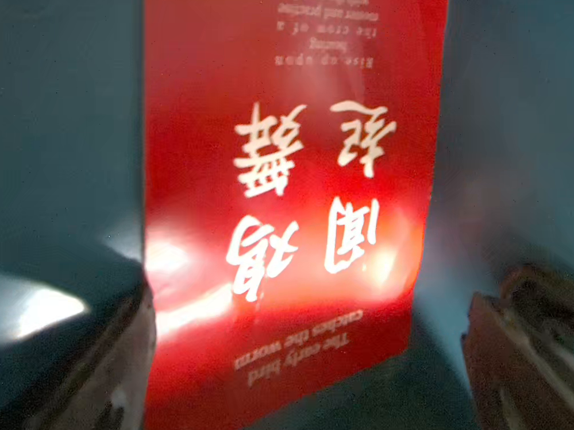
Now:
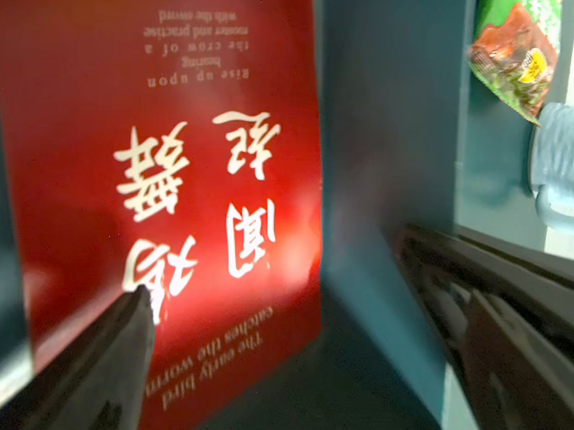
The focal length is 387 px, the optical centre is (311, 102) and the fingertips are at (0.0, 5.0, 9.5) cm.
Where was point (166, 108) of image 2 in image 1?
[289, 88]
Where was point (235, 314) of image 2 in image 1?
[326, 310]
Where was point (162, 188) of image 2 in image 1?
[274, 168]
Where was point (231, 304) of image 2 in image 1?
[323, 299]
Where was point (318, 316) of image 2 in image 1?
[406, 332]
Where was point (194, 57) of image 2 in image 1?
[322, 39]
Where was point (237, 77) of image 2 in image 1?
[360, 65]
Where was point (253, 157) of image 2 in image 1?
[365, 152]
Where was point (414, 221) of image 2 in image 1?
[536, 261]
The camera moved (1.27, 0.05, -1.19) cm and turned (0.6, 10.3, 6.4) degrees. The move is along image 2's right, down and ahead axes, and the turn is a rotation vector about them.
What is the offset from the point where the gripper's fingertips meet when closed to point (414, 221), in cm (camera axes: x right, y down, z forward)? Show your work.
Same point in image 1: (536, 261)
Lens distortion: small
Corrected for the turn = (536, 261) rotated by (-0.6, -10.3, -6.4) degrees = (466, 232)
Disparity in x = 466 - 414 = 52 px
Pixels from centre = 466 - 311 = 155 px
Depth = (focal length · move right - pixels from centre · move ahead) / disparity = (387 · 1.27 - 155 · (-1.19)) / 52 = (491.49 - (-184.45)) / 52 = 675.94 / 52 = 13.0 cm
Right of the camera ≈ 3.5 cm
Down from the camera ≈ 3.8 cm
From the fingertips = (right, down, depth) - fingertips = (3.5, 3.8, 13.0) - (0.0, 5.0, 9.5) = (3.5, -1.2, 3.5) cm
Between the fingers? no
